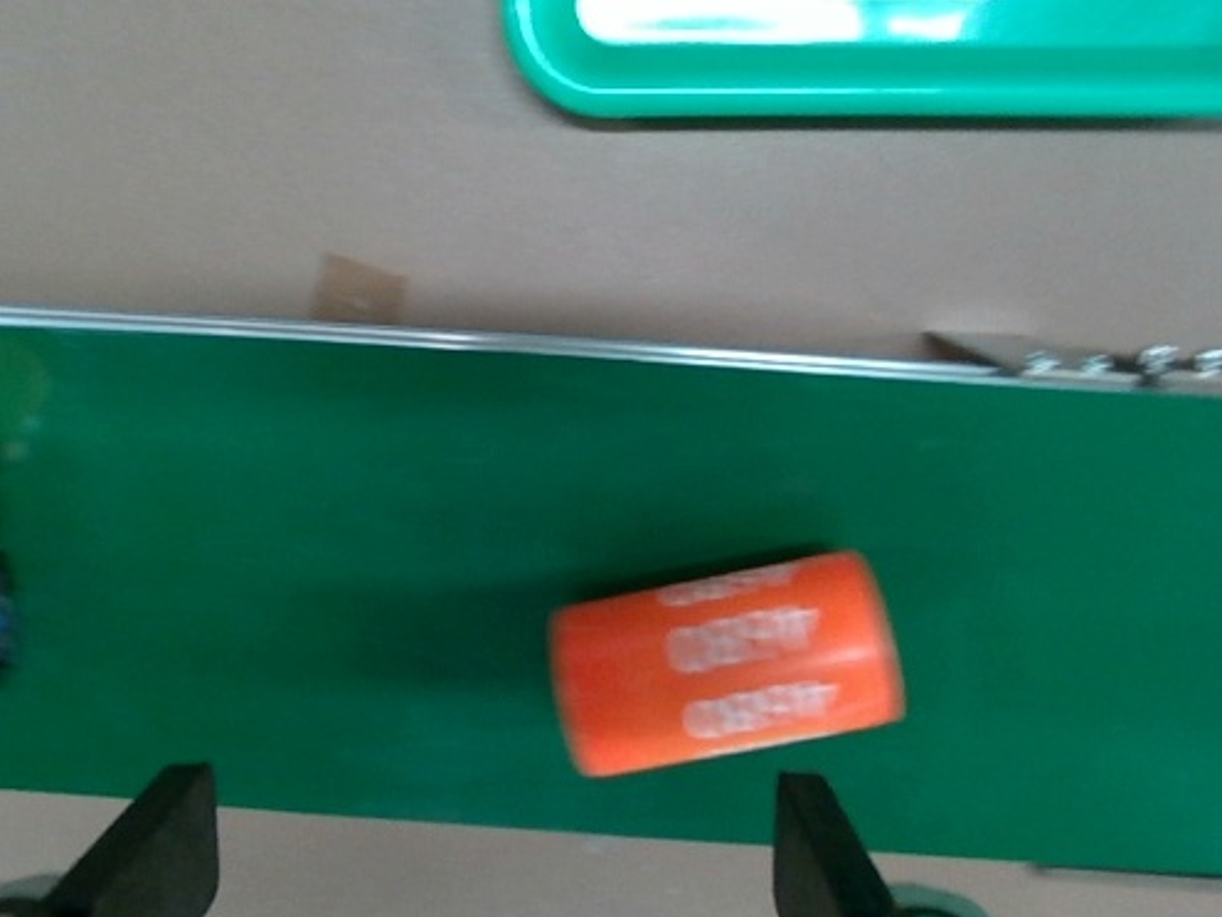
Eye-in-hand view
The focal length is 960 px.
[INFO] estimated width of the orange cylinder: 0.045 meters
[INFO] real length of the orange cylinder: 0.086 meters
